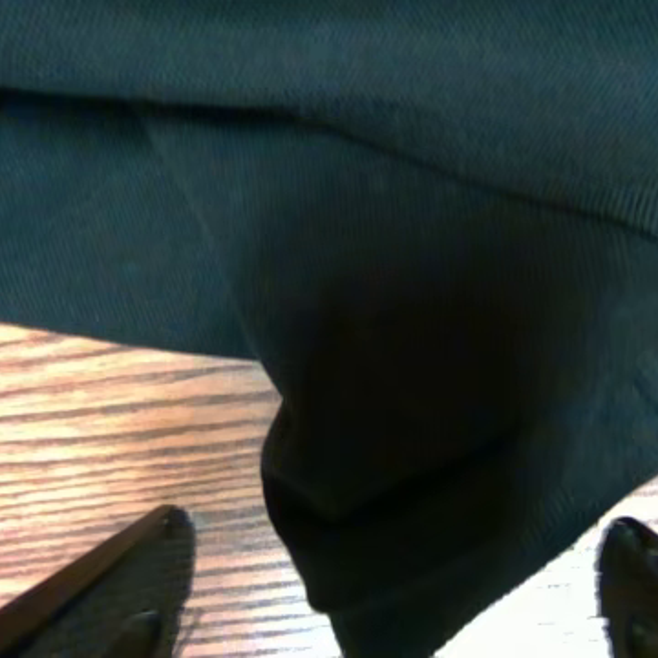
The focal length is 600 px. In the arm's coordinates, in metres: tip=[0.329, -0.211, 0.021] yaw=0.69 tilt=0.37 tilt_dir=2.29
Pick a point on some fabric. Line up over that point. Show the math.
Fabric: pixel (421, 200)
Spot straight below the gripper: (396, 494)
Offset right in the image ≈ 0.004 m
Offset up in the image ≈ 0.058 m
Image right, in the arm's axes = (cos(yaw), sin(yaw)) = (cos(0.69), sin(0.69)) = (0.771, 0.637)
Image up, in the arm's axes = (-sin(yaw), cos(yaw)) = (-0.637, 0.771)
Move = offset right × image right + offset up × image up = 0.004 × (0.771, 0.637) + 0.058 × (-0.637, 0.771) = (-0.034, 0.047) m
Target = tip + move = (0.329, -0.211) + (-0.034, 0.047) = (0.295, -0.164) m
Distance to move = √((-0.034)² + 0.047²) = 0.058 m
Already lined up (within 0.02 m)? 0.058 ≥ 0.02, so no
